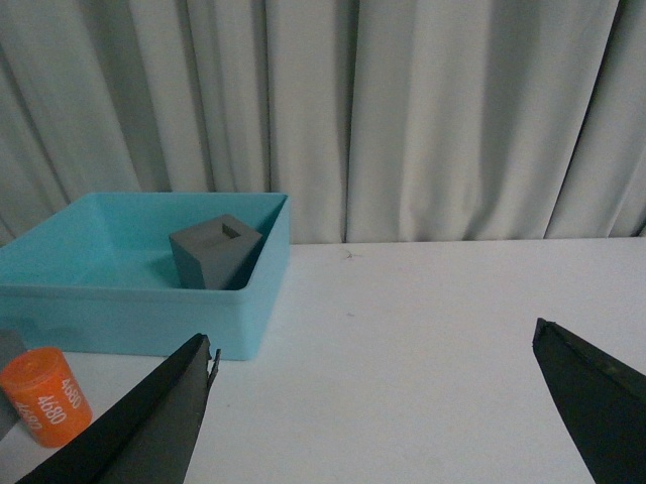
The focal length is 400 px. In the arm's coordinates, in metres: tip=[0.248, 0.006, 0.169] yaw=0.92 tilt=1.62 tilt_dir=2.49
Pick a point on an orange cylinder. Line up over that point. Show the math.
Orange cylinder: pixel (42, 396)
Where the gripper would land: below the image
Error right in the image ≈ -0.249 m
Error up in the image ≈ 0.156 m
Image right, in the arm's axes = (cos(yaw), sin(yaw)) = (cos(0.92), sin(0.92)) = (0.606, 0.796)
Image up, in the arm's axes = (-sin(yaw), cos(yaw)) = (-0.796, 0.606)
Move = error right × image right + error up × image up = -0.249 × (0.606, 0.796) + 0.156 × (-0.796, 0.606) = (-0.275, -0.104) m
Goal = tip + move = (0.248, 0.006) + (-0.275, -0.104) = (-0.027, -0.098) m
Length of the move = √((-0.275)² + (-0.104)²) = 0.294 m
Lined up before moving (within 0.02 m)? 0.294 ≥ 0.02, so no
